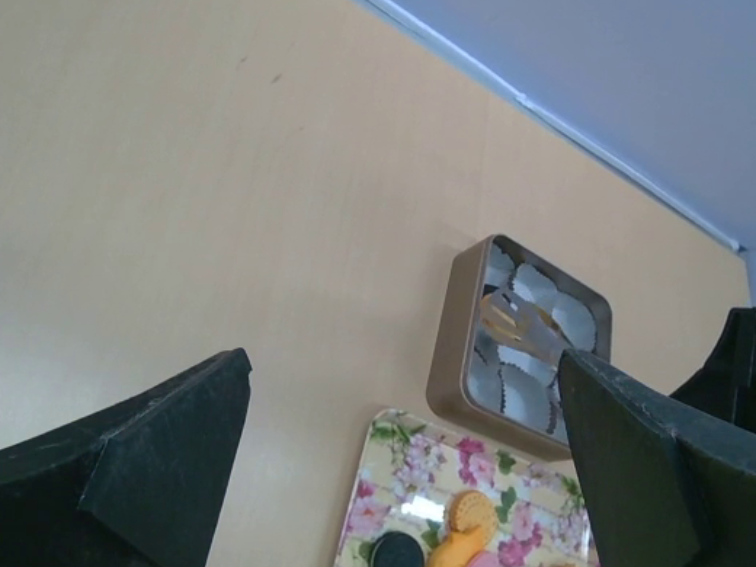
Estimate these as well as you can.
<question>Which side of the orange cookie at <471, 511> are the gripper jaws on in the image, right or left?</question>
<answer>Left</answer>
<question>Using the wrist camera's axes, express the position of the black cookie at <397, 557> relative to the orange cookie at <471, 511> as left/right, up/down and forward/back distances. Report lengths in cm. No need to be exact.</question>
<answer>Left: 6 cm, down: 2 cm, back: 5 cm</answer>
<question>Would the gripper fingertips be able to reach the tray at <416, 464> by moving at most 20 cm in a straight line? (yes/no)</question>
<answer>No</answer>
